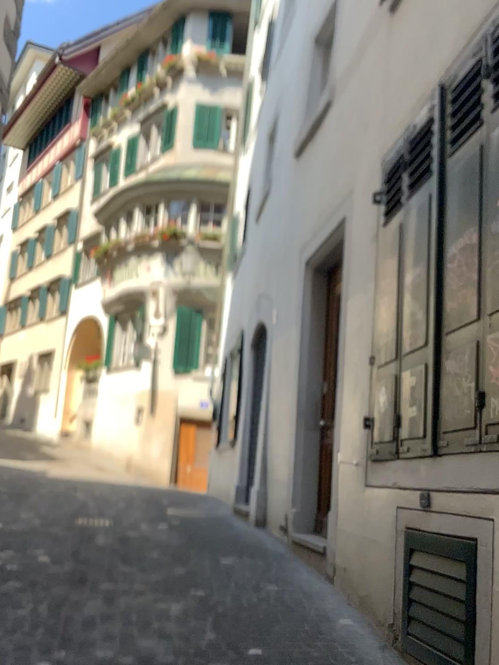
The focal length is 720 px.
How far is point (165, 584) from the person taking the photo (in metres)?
4.75

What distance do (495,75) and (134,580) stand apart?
3684mm

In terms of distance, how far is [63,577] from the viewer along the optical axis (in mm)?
4696

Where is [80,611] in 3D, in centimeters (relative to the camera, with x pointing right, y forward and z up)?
(-97, 407, -161)

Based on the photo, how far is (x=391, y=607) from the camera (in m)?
3.94

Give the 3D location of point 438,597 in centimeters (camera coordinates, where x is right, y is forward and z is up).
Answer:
(90, 340, -126)

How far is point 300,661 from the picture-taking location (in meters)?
3.52

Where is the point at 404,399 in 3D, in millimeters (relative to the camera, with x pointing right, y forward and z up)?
(871, 4073, -374)

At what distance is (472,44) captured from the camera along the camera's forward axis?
3.72 m

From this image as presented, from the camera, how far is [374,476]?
445cm

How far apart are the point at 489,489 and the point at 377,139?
9.36ft

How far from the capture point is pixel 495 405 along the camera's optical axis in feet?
9.90

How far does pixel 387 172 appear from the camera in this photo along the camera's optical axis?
15.6 ft

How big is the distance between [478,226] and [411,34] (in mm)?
1900

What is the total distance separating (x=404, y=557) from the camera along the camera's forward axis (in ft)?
12.7
